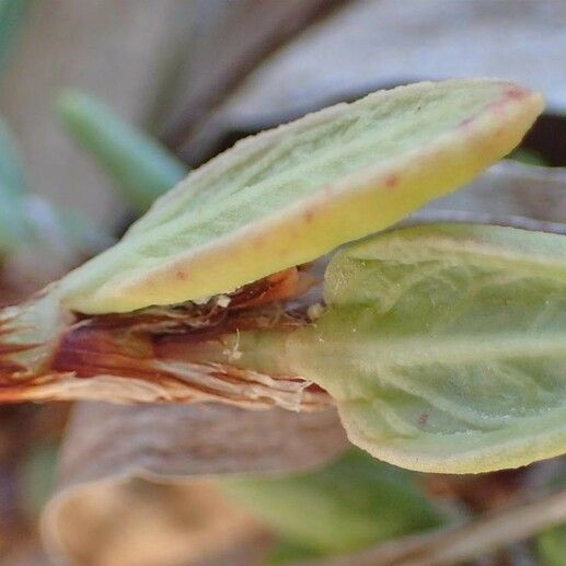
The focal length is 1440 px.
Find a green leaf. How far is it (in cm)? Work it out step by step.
Position in the image: (303, 192)
Edges: (64, 297), (533, 93)
Size in pixels = √((533 − 64)² + (297 − 93)²) = 511 px
Real size ≈ 1.4 cm
Depth = focal length × real size / size in pixels = 1440 × 1.4 / 511 = 3.9 cm
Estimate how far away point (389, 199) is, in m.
0.04
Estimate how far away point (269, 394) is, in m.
0.04
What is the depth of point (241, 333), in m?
0.04
